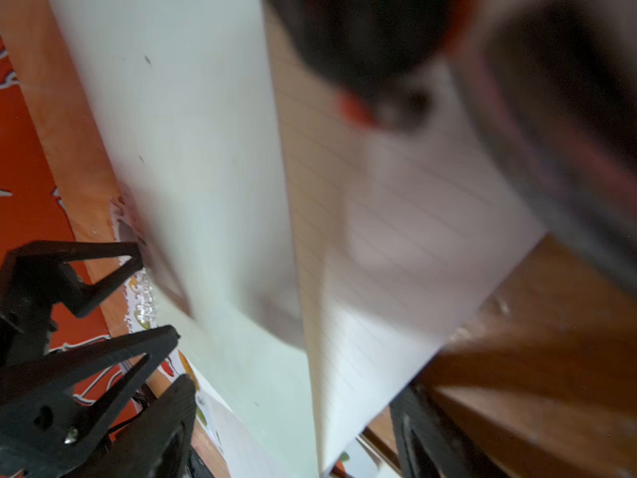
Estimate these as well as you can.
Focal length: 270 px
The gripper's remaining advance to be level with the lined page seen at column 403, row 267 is 0.7 centimeters.
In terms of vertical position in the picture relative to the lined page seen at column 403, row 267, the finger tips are further down.
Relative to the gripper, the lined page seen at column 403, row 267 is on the right.
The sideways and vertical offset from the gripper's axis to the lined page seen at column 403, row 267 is 3.3 centimeters right and 4.3 centimeters up.
